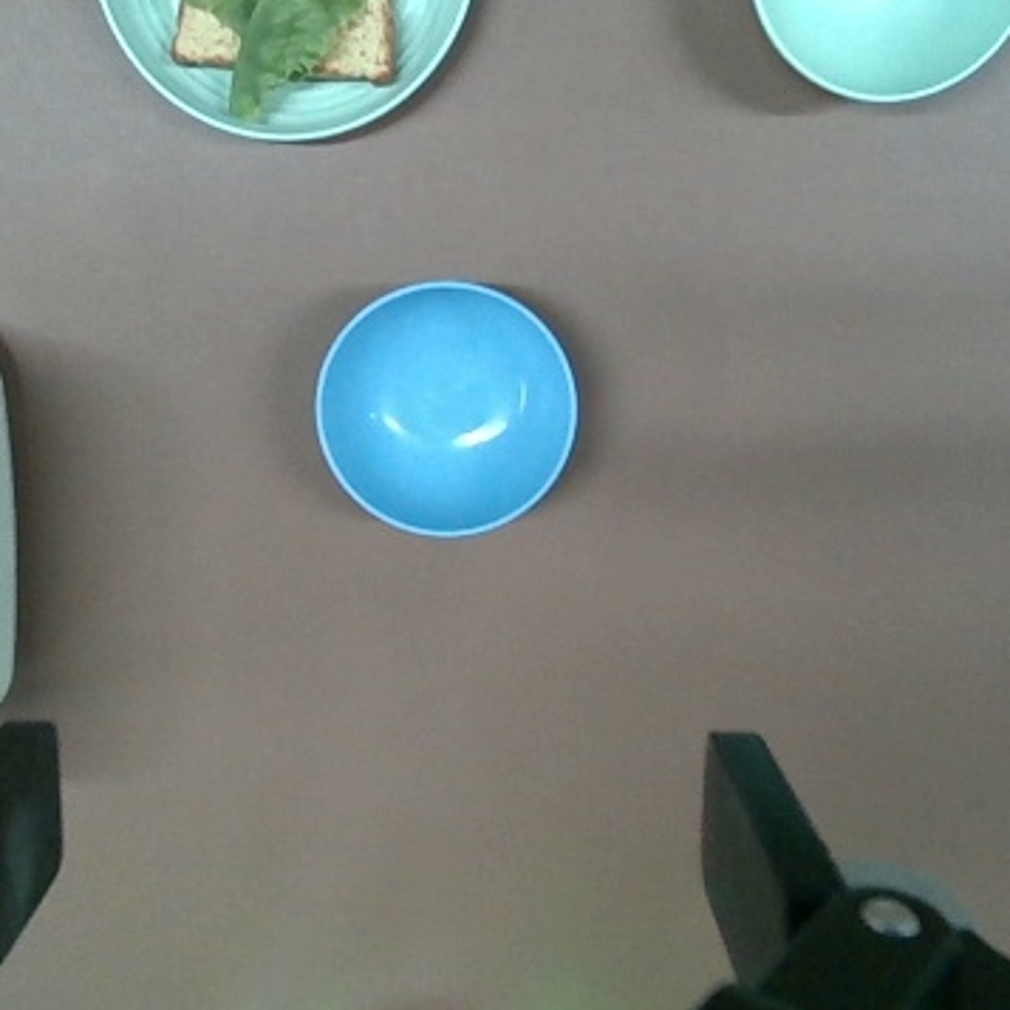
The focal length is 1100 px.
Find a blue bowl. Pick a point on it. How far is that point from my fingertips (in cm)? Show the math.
Where the fingertips would meet: pixel (384, 791), depth: about 16.4 cm
Blue bowl: pixel (448, 386), depth: about 60.7 cm
Forward = object depth - fingertip depth = 60.7 - 16.4 = 44.3 cm
Right of the fingertips: about 0.8 cm
Down from the fingertips: about -5.7 cm
Distance = sqrt(forward^2 + right^2 + down^2) = sqrt(44.3^2 + 0.8^2 + (-5.7)^2) = 44.7 cm
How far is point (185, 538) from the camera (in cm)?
64.5
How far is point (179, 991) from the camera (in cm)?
70.5
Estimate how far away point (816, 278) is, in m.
0.60
